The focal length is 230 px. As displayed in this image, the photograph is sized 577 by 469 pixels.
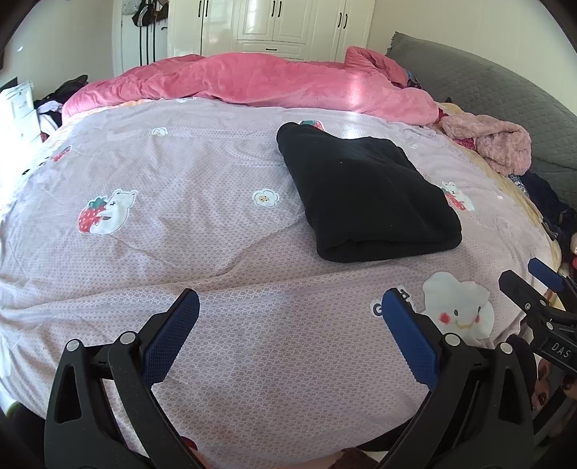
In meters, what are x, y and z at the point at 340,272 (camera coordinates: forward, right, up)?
(0.196, 0.047, -0.034)

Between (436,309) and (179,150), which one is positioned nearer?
(436,309)

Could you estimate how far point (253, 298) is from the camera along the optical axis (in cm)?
17.3

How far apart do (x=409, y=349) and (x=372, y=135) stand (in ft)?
1.60

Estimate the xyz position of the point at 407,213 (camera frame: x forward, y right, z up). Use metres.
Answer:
(0.204, 0.120, 0.021)

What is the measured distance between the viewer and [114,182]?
255 millimetres

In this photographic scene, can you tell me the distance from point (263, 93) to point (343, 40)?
2555mm

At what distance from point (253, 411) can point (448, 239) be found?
273mm

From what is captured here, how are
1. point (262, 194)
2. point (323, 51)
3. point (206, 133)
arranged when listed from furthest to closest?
point (323, 51) → point (206, 133) → point (262, 194)

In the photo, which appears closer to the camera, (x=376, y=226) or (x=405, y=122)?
(x=376, y=226)

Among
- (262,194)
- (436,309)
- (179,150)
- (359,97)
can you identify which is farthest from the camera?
(359,97)

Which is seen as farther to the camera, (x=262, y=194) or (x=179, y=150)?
(x=179, y=150)

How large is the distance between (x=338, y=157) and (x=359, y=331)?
0.19 m

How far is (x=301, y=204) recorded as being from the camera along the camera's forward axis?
0.28 m

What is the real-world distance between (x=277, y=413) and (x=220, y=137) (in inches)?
15.78

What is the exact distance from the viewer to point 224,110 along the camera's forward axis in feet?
1.47

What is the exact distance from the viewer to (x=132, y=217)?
22.0 centimetres

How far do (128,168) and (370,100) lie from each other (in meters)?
0.59

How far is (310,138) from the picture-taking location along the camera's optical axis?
0.959 feet

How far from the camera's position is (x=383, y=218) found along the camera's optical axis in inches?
7.77

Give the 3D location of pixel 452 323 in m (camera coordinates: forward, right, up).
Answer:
(0.174, 0.169, -0.093)

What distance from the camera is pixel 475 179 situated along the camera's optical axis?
1.367 ft

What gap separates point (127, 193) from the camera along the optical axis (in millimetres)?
248
